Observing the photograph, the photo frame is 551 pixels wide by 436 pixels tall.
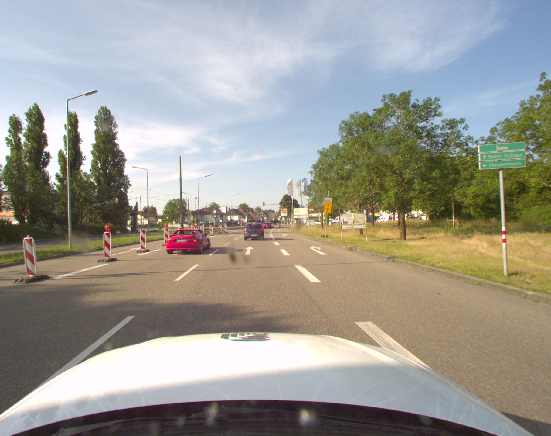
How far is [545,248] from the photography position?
42.5ft

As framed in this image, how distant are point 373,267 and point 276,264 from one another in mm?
3237

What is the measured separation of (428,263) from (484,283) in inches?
102

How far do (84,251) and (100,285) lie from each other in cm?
959

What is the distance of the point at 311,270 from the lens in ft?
30.6

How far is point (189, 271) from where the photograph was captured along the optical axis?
29.5 ft

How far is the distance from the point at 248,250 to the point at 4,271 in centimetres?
1020

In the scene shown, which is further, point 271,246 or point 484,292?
point 271,246

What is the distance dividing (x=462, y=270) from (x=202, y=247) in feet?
35.5

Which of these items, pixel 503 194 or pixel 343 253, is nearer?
pixel 343 253

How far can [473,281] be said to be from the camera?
7.82 m

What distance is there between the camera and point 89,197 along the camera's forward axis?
144 feet

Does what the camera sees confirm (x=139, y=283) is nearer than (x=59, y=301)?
No

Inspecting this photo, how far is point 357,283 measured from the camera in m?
7.46

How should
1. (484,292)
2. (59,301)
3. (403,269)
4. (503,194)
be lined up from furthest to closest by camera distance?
(503,194)
(403,269)
(484,292)
(59,301)

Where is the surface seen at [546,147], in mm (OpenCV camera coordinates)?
(13960, -3606, 17271)

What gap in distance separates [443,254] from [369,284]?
7.36m

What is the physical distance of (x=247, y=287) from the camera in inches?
273

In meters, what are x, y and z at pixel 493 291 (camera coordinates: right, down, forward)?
(4.57, 1.55, 6.86)

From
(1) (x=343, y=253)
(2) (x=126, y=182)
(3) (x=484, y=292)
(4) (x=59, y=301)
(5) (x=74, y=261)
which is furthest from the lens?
(2) (x=126, y=182)

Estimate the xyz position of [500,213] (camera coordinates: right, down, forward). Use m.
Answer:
(27.09, -0.52, 39.75)

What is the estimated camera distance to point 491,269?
29.4 feet

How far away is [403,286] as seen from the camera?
722cm
